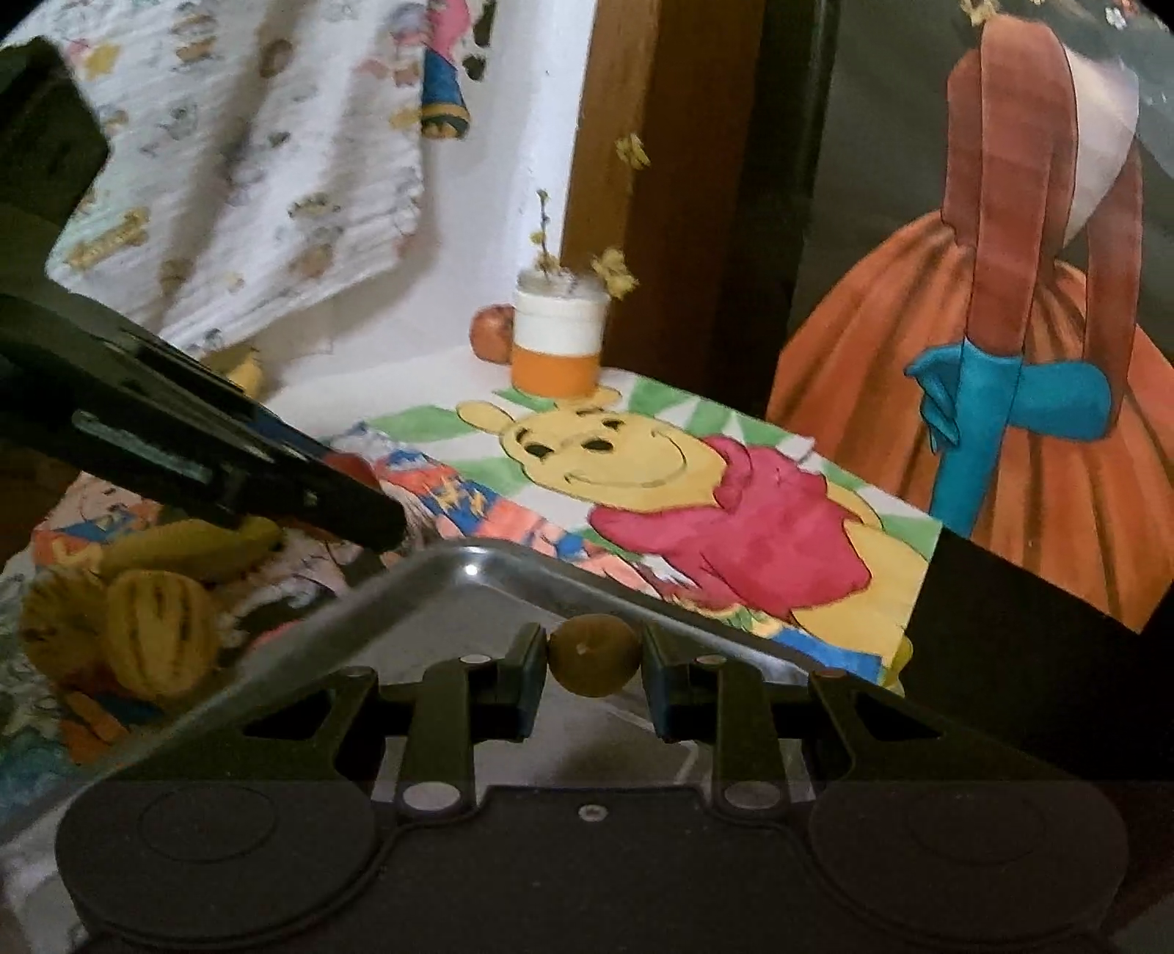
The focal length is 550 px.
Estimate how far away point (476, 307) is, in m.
0.565
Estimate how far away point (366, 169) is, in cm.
36.9
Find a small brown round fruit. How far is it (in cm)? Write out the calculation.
Position in the image: (595, 655)
Edges: (595, 614), (595, 697)
Size in pixels = 697 - 614 = 83 px
Actual size ~ 2.2 cm
Depth = focal length * actual size / size in pixels = 550 * 2.2 / 83 = 14.6 cm
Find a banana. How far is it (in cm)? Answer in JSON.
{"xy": [184, 547], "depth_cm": 20.0}
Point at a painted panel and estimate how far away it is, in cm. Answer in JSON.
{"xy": [1028, 331], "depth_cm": 42.4}
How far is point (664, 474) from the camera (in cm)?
37.2
